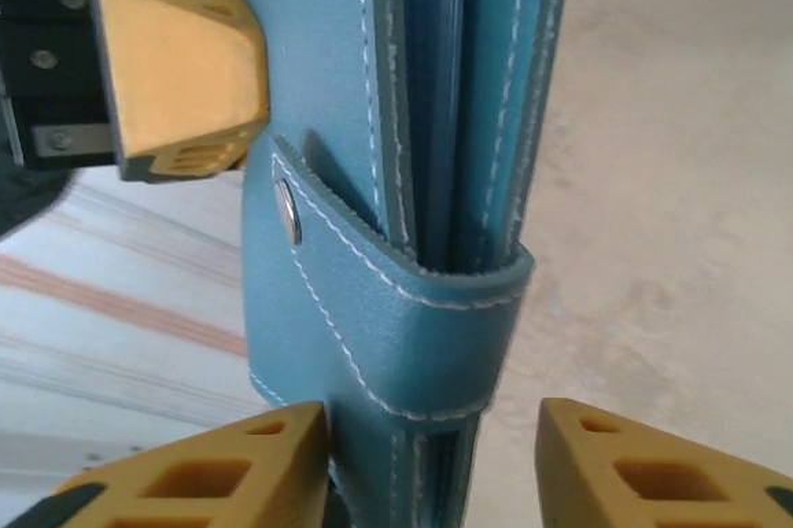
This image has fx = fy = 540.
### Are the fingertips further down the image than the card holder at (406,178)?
Yes.

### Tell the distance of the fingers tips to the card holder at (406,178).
5.3 centimeters.

